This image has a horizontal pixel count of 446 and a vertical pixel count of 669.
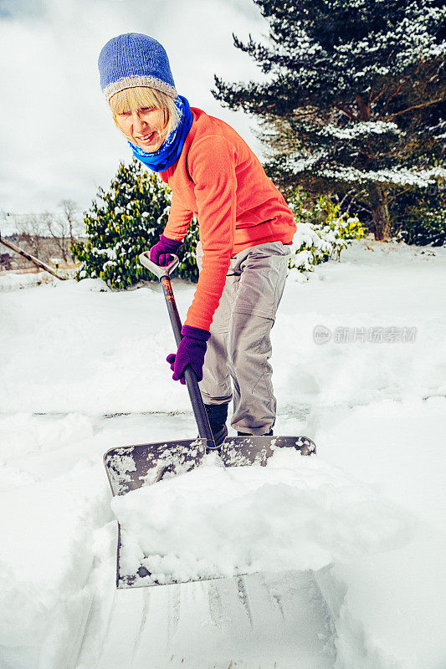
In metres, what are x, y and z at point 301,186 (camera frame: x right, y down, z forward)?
(2.04, -3.83, 10.24)

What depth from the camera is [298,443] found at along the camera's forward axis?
4.41 ft

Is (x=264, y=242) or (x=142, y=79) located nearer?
(x=142, y=79)

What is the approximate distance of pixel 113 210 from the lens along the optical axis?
18.8 feet

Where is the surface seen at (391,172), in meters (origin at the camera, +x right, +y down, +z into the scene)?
(3.90, -3.76, 9.17)

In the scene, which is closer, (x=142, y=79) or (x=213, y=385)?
(x=142, y=79)

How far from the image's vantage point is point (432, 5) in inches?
348

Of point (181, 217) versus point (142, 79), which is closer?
point (142, 79)

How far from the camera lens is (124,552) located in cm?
97

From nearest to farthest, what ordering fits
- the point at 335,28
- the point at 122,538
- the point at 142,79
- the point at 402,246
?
the point at 122,538, the point at 142,79, the point at 335,28, the point at 402,246

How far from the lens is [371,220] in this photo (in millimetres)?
12805

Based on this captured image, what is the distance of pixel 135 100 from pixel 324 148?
9.32 m

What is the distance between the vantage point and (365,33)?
29.3 ft

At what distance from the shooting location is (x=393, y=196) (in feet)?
34.3

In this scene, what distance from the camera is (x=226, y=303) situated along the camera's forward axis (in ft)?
5.74

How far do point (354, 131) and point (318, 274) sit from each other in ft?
15.5

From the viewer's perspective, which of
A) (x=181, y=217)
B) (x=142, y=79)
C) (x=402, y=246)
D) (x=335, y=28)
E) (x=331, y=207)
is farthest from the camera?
(x=402, y=246)

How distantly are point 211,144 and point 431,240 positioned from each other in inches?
454

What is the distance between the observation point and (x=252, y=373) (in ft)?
5.30

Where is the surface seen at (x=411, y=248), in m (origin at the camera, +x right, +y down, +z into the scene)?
(4.85, -2.21, 10.19)

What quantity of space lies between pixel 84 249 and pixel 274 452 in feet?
17.3

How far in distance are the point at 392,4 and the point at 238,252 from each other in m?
10.3

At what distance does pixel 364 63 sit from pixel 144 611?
11.1 meters
